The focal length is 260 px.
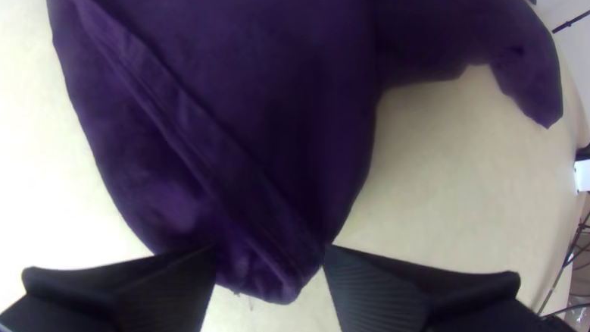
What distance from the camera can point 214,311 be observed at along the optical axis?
0.121m

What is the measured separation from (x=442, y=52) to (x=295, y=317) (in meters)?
0.207

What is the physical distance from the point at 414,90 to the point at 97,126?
0.665ft

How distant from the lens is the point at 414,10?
161 millimetres

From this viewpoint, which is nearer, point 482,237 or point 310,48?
point 310,48

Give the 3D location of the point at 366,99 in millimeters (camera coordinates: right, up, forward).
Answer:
(40, 37, 139)

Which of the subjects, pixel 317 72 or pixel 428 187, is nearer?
pixel 317 72

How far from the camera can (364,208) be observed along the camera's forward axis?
0.481ft

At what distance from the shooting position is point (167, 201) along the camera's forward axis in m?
0.110

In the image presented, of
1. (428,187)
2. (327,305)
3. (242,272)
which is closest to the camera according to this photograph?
(242,272)

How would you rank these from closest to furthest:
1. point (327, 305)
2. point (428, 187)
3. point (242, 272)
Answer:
1. point (242, 272)
2. point (327, 305)
3. point (428, 187)

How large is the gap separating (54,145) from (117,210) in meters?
0.067

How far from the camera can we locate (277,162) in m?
0.125

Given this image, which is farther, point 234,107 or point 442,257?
point 442,257

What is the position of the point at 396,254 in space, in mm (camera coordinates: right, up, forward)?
(64, -53, 147)

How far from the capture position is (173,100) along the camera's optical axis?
11.7 centimetres

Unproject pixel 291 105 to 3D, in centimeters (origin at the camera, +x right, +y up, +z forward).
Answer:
(-0.2, 3.1, 13.0)

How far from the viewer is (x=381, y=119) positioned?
157mm

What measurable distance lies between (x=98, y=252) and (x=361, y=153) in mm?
159

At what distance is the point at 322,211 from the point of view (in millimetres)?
130

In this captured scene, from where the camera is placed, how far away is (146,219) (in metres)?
0.110

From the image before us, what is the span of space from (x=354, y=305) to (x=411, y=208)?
0.306ft

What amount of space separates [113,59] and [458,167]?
240 millimetres
